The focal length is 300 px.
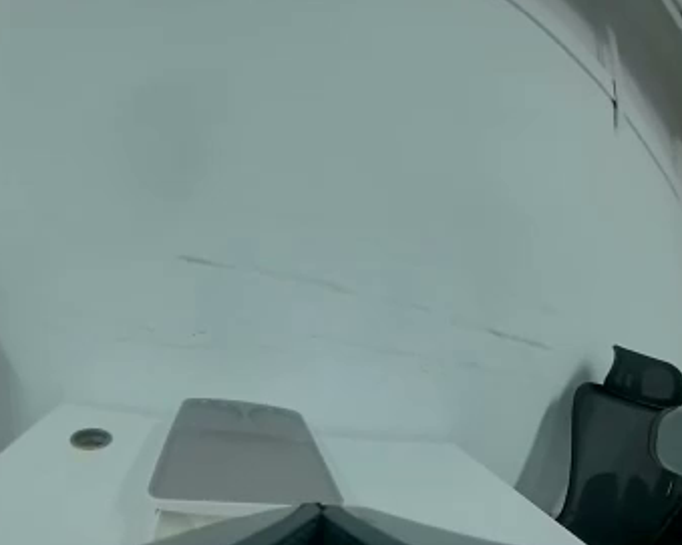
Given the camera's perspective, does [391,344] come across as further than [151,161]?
Yes

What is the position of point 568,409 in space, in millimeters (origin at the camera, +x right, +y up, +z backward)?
(826, -433, -868)

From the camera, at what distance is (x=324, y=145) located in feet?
2.002

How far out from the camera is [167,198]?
513 millimetres

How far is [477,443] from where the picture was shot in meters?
0.724

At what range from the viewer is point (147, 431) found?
0.416 meters

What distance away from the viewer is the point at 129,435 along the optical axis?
0.387 metres

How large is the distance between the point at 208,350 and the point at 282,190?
333 millimetres

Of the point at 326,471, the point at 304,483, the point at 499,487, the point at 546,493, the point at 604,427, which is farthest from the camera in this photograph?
the point at 546,493

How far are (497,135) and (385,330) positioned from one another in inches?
23.39

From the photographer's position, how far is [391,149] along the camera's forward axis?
0.657 metres

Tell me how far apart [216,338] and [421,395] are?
47.9cm

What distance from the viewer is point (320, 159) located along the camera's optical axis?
0.606 meters

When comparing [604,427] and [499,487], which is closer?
[499,487]

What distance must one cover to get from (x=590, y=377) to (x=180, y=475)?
1299 millimetres

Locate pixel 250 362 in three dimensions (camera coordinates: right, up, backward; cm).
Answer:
(-17.5, -16.8, -54.6)

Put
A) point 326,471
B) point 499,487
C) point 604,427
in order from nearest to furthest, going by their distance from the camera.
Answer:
point 326,471
point 499,487
point 604,427

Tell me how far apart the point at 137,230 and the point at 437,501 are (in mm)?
710

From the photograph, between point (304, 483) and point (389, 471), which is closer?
point (304, 483)

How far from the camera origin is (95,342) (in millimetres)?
455

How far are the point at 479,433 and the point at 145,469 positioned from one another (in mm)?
812

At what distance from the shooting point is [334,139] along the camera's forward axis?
617 millimetres

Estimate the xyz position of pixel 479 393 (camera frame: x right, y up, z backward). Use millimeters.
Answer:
(376, -303, -724)
